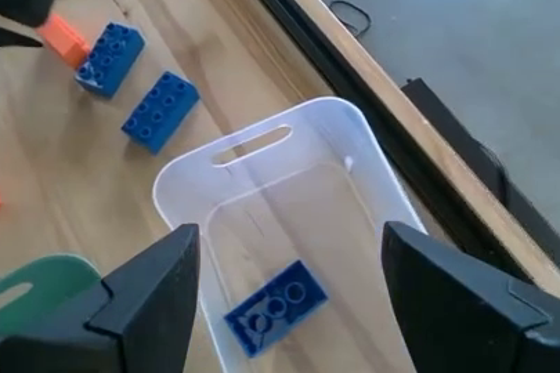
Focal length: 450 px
To line up with the small blue studded brick seen at 116,47, the gripper should sidestep left.
Vertical direction of the small blue studded brick seen at 116,47 from the blue block seen at 262,321 in the frame: up
Horizontal move in the image needed to bring the small blue studded brick seen at 116,47 to the blue block seen at 262,321: right.
